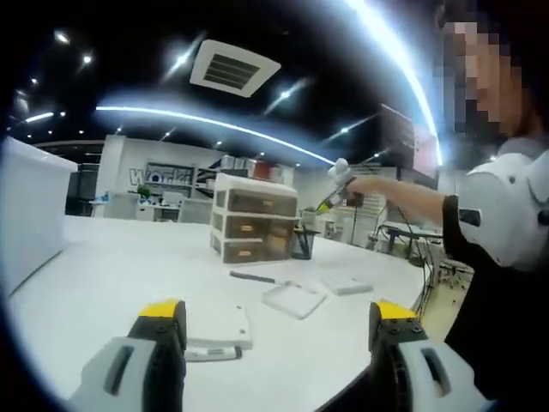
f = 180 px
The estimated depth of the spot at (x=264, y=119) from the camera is 3.32 meters.
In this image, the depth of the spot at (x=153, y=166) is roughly 4.16 meters.
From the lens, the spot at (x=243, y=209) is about 0.47 meters away.
